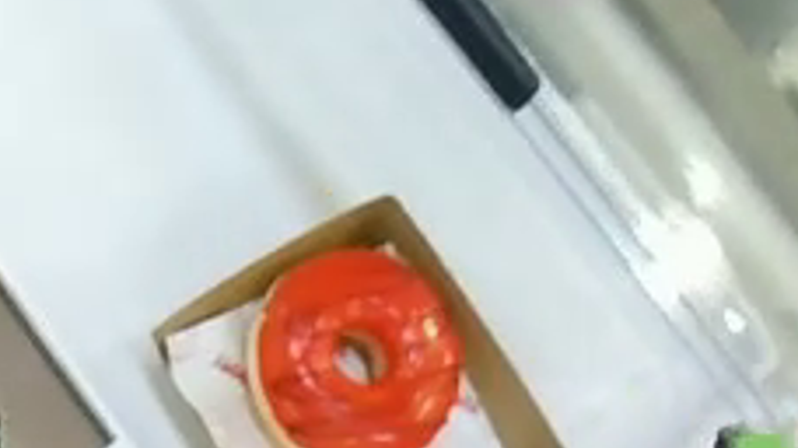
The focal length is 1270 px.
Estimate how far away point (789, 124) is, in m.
2.017
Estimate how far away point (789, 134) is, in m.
1.990
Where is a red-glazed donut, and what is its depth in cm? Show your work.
Pixel: (344, 302)
Edge pixels: (250, 358), (460, 358)
Apparent span = 460 - 250 = 210 px
Actual span: about 8.9 cm
Distance from the camera = focal length * actual span / apparent span = 1270 * 8.9 / 210 = 53.8 cm
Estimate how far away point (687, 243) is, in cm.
40.9
